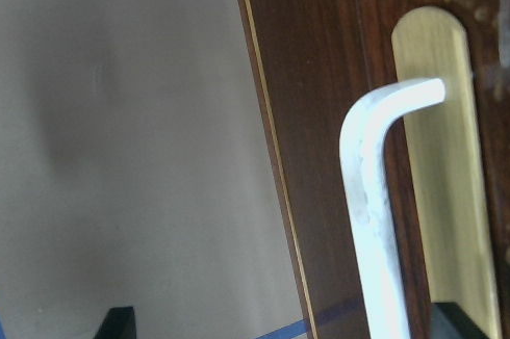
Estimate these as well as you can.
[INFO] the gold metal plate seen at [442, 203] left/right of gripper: right
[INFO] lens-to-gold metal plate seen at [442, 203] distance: 6 inches
